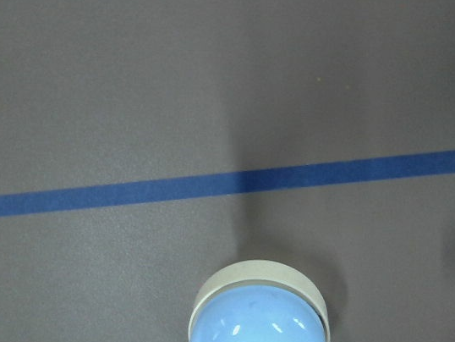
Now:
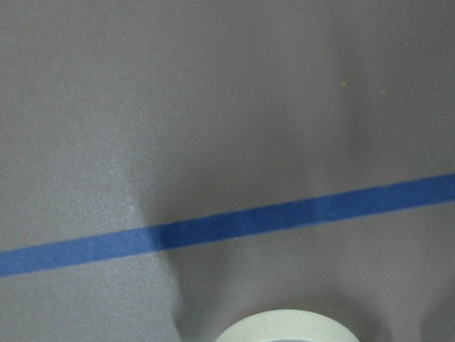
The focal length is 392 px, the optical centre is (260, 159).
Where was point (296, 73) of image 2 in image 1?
[282, 70]
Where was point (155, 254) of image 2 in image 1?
[162, 206]
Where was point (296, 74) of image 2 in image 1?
[282, 71]
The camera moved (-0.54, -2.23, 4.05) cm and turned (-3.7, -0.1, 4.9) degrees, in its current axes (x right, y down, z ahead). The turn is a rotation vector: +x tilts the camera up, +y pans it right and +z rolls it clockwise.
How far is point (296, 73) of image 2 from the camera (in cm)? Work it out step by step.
Match in image 1: (282, 70)
Lens distortion: small
Corrected for the turn = (282, 70) rotated by (3.7, 0.1, -4.9) degrees = (274, 41)
Disparity in y = 41 - 73 = -32 px
Pixels from centre = 41 - 159 = -118 px
Depth = (focal length * move down - pixels from centre * move ahead) / disparity = (392 * (-2.23) - (-118) * 4.05) / (-32) = (-874.16 - (-477.9)) / (-32) = -396.26 / (-32) = 12.4 cm
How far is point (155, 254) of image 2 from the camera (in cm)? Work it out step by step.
Match in image 1: (162, 206)
Lens distortion: small
Corrected for the turn = (162, 206) rotated by (3.7, 0.1, -4.9) degrees = (167, 189)
Disparity in y = 189 - 254 = -65 px
Pixels from centre = 189 - 159 = 30 px
Depth = (focal length * move down - pixels from centre * move ahead) / disparity = (392 * (-2.23) - 30 * 4.05) / (-65) = (-874.16 - 121.5) / (-65) = -995.66 / (-65) = 15.3 cm
